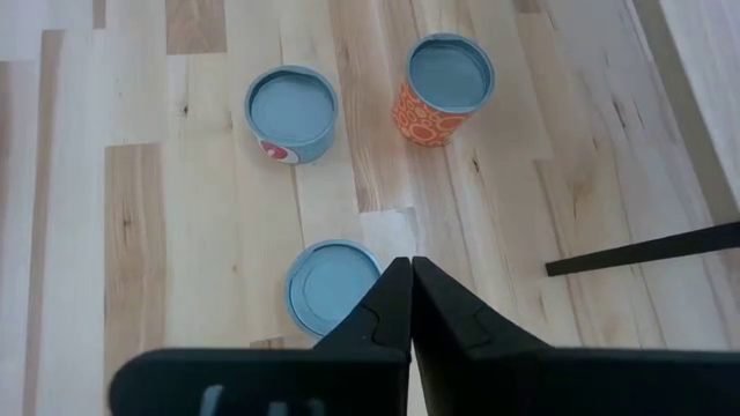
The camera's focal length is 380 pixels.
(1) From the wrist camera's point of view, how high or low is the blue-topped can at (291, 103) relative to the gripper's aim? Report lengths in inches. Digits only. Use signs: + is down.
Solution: -1.3
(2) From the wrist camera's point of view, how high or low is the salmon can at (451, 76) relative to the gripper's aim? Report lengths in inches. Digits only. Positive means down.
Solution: -2.0
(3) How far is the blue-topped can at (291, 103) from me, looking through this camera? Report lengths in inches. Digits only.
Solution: 10.7
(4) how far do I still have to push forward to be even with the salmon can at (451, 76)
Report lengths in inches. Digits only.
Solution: 7.5
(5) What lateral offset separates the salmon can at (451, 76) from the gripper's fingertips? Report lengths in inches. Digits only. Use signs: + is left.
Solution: -1.7
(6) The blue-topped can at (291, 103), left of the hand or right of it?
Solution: left
